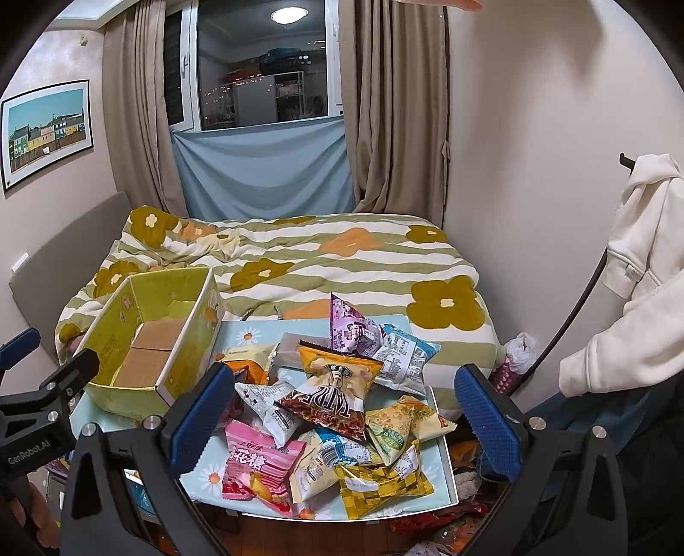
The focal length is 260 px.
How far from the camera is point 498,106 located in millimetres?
741

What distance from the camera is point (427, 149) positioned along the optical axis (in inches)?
51.38

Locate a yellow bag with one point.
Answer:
[381,479]

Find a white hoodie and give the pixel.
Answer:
[633,278]

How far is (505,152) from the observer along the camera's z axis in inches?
31.22

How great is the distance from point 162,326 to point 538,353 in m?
1.14

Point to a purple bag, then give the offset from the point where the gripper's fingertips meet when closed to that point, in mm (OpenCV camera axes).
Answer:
(351, 329), offset (12, 23, 275)

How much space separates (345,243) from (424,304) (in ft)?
1.56

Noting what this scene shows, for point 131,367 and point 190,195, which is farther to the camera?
point 190,195

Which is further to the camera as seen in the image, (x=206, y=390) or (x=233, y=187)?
(x=233, y=187)

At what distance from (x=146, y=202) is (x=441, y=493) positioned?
196.6 cm

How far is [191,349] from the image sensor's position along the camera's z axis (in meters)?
0.37

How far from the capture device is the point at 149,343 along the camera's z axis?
46.2 cm

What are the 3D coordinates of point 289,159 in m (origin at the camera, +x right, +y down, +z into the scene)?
(-0.336, -0.826, 1.474)

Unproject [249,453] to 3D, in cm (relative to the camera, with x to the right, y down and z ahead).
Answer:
(-11.3, 19.4, 25.7)

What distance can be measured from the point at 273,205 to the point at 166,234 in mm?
772

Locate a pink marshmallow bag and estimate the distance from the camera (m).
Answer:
(257, 466), 0.240 m

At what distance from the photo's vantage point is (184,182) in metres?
1.42

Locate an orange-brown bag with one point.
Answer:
(338, 389)

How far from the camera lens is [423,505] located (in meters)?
0.23

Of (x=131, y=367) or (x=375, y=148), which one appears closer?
(x=131, y=367)

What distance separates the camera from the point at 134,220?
1.03 meters
